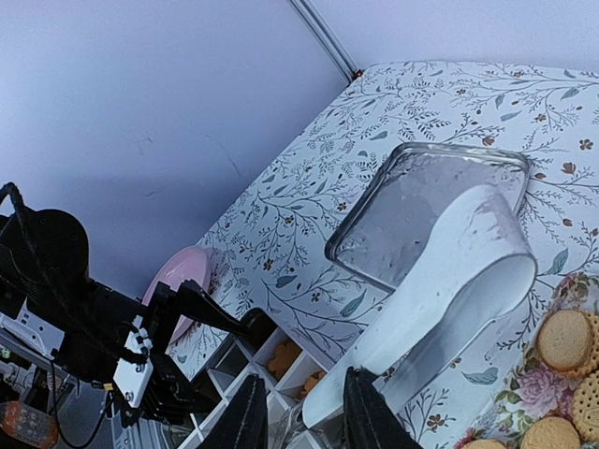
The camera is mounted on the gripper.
As seen in the photo, which lies farther from the camera: the floral mat located at (519,394) or the metal tray located at (421,207)?
A: the metal tray
B: the floral mat
=> A: the metal tray
Depth to pixel (454,95), please.
A: 0.066 m
B: 0.402 m
C: 0.220 m
D: 0.120 m
=> B: 0.402 m
Let me know the depth of pixel (486,162).
A: 0.173 m
B: 0.300 m
=> B: 0.300 m
pixel (174,184) or pixel (346,141) nearer to camera
A: pixel (346,141)
B: pixel (174,184)
=> A: pixel (346,141)
Please determine how far apart the floral mat located at (519,394) and the metal tray located at (421,207) are.
A: 0.349 m
B: 0.128 m
C: 0.211 m
=> C: 0.211 m
